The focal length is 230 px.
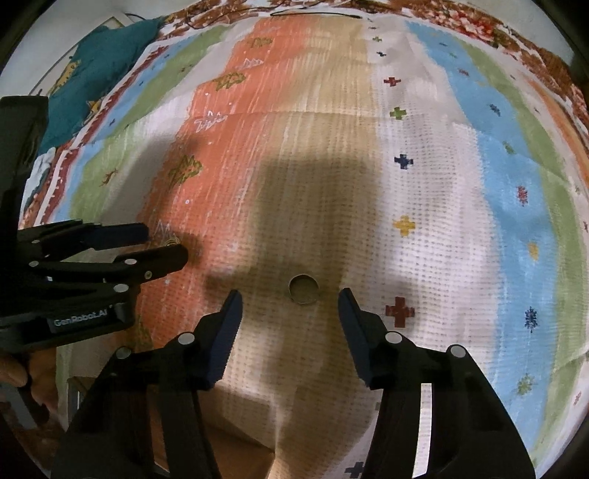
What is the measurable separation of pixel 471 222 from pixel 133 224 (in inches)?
10.54

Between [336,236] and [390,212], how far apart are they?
4.2cm

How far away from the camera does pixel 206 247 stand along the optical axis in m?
0.158

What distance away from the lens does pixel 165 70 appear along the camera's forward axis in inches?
11.78

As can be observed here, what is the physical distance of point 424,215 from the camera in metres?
0.140

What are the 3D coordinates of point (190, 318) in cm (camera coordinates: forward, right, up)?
(14.2, -7.3, -5.4)

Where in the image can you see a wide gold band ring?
(303, 289)

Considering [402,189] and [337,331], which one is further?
[402,189]

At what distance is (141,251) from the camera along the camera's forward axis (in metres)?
0.113

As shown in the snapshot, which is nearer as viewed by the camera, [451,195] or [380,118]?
[451,195]

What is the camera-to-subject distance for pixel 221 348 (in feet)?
0.263

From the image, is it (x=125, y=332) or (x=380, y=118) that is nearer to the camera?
(x=125, y=332)

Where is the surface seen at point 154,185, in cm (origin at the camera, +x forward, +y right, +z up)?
(18.9, -13.8, 5.5)

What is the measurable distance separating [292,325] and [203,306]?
63mm

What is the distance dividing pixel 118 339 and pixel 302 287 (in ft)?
0.564

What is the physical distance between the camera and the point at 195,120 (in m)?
0.212

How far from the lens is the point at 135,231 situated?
0.506ft

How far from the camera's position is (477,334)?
4.22 inches
